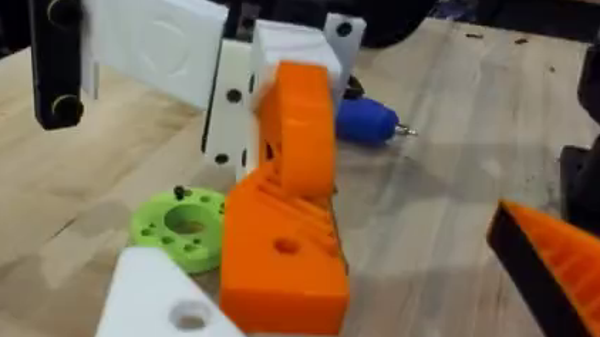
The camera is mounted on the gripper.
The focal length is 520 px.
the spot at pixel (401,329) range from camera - 361 millimeters
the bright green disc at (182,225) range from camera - 421 millimeters
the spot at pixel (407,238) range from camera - 442 millimeters
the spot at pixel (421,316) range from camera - 373 millimeters
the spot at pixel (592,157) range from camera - 474 millimeters
